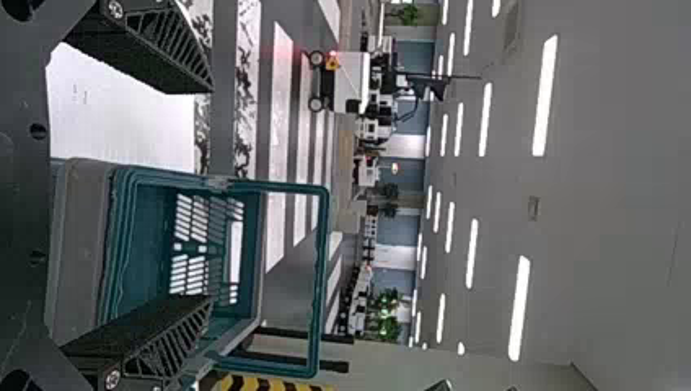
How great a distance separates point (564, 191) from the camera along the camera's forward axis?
3.26 meters

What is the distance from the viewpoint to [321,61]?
13.851 feet

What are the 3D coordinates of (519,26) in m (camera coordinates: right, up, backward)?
(2.376, 2.294, -4.806)

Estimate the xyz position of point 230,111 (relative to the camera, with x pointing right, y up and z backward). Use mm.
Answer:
(-759, 544, -2328)

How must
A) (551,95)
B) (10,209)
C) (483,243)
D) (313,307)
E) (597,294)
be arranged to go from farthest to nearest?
(483,243) > (551,95) > (597,294) > (313,307) > (10,209)

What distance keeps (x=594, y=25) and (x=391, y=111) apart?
660.3cm

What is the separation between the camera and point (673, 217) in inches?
79.26

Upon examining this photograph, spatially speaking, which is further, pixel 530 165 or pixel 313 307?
pixel 530 165

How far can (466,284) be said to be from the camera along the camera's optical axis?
21.407 ft

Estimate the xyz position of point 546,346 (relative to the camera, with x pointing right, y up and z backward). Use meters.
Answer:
(1.918, -1.456, -3.342)

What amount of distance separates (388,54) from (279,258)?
21.289ft

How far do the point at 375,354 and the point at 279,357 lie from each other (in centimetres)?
87.6

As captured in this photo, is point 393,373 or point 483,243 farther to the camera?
point 483,243

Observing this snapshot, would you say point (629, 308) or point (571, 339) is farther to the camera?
point (571, 339)

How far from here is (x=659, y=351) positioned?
2046mm

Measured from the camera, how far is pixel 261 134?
9.540 ft

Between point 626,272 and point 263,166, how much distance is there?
9.093ft

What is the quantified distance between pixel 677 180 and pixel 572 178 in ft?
3.71

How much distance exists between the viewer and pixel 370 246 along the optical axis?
13324mm

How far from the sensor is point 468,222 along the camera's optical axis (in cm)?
676.4

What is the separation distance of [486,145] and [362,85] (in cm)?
284.1

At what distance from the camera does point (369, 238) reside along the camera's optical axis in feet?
43.75

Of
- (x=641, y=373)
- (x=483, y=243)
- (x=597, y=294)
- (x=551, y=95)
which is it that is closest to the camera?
(x=641, y=373)
